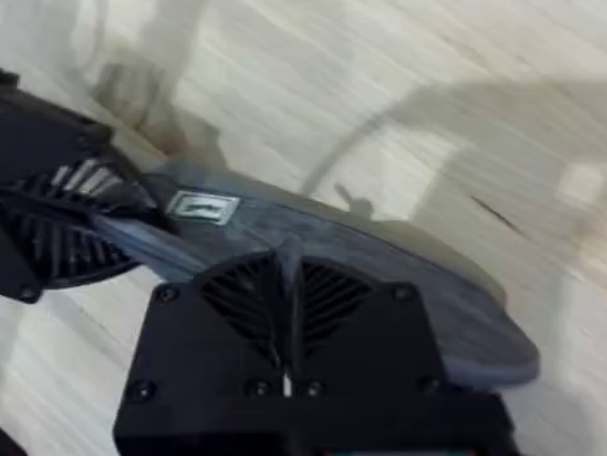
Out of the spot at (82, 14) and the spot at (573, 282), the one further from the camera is the spot at (82, 14).
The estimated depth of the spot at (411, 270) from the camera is 0.231 meters.
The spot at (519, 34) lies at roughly 0.250 meters from the camera.
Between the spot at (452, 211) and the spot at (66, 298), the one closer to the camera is the spot at (452, 211).
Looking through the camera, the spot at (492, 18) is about 0.252 meters away.
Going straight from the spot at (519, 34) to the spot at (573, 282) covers 0.135 meters.
